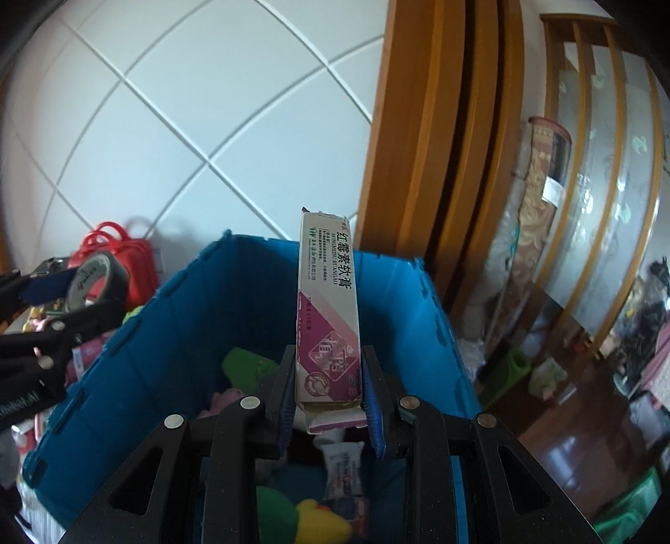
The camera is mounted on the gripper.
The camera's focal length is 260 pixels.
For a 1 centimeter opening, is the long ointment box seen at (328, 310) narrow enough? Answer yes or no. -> No.
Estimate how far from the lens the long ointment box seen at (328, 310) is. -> Approximately 11.9 centimeters.
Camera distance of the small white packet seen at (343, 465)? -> I'd estimate 35.3 centimeters.
